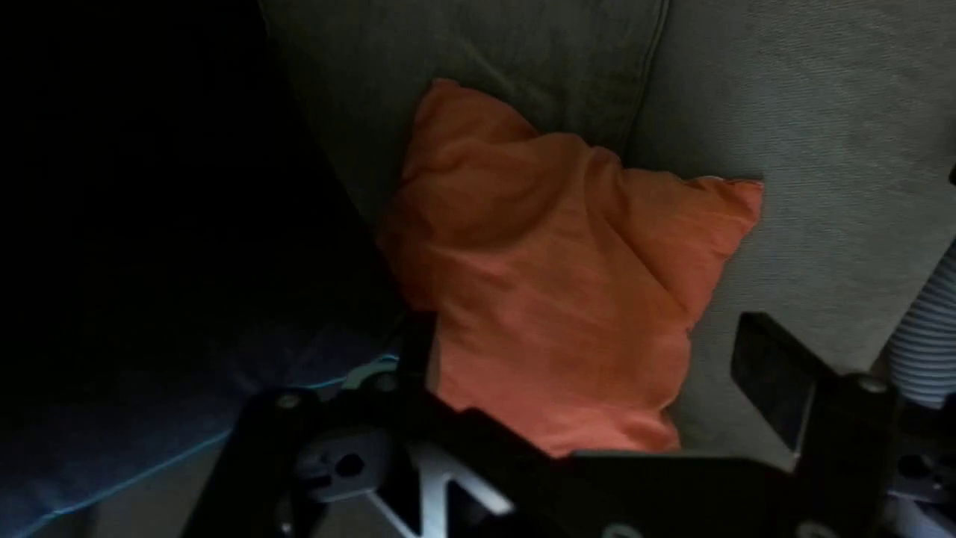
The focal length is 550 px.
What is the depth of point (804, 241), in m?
0.56
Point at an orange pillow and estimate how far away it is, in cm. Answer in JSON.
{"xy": [562, 251], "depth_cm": 50.7}
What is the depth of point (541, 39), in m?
0.63
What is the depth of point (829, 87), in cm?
50.4
